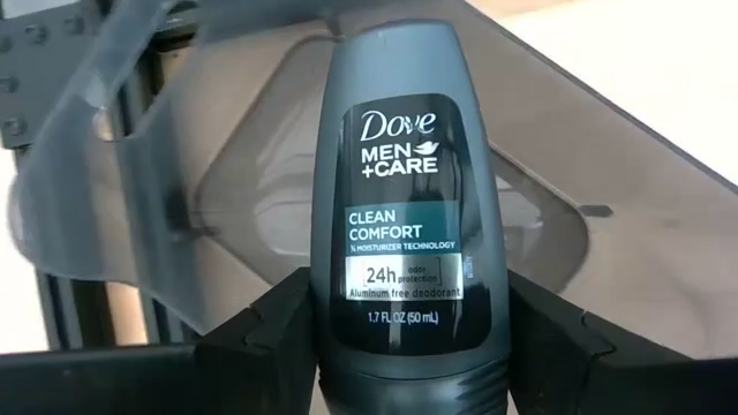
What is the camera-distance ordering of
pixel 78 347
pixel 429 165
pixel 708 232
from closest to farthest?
1. pixel 429 165
2. pixel 708 232
3. pixel 78 347

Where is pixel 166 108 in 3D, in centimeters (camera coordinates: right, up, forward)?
(-10.7, 5.3, 19.4)

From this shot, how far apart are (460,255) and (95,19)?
20.4cm

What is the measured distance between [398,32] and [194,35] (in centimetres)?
15.0

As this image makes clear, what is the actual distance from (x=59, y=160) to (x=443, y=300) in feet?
0.44

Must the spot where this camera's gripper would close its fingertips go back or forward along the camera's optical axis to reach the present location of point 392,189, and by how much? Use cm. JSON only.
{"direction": "back", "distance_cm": 3.0}

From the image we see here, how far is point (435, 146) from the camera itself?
80 mm

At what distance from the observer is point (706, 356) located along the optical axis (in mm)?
168

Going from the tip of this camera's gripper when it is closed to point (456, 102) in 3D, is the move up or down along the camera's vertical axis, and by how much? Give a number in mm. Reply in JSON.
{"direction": "up", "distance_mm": 43}

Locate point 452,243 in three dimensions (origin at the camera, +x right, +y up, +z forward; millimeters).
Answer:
(17, -7, 77)

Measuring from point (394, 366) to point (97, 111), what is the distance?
0.20 metres

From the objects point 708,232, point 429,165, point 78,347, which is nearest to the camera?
point 429,165

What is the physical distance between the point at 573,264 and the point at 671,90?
89 mm

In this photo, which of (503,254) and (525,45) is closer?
(503,254)

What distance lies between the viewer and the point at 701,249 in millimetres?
167

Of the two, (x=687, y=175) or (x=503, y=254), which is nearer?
(x=503, y=254)

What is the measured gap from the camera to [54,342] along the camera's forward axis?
0.600 feet

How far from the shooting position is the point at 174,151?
0.639ft

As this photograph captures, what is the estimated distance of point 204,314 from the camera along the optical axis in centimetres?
20.0

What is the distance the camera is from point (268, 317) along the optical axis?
0.07 metres

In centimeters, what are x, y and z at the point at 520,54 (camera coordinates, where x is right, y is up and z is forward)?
(6.9, 7.3, 17.2)

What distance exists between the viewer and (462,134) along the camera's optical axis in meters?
0.08

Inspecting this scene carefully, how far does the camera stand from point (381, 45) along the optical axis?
8.6cm

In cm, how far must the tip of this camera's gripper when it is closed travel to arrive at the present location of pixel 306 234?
9.4

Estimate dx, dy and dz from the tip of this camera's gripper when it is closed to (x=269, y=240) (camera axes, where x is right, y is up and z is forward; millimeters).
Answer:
(-64, 4, 85)

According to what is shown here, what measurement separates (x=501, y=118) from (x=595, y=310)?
3.95 inches

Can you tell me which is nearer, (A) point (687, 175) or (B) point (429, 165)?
(B) point (429, 165)
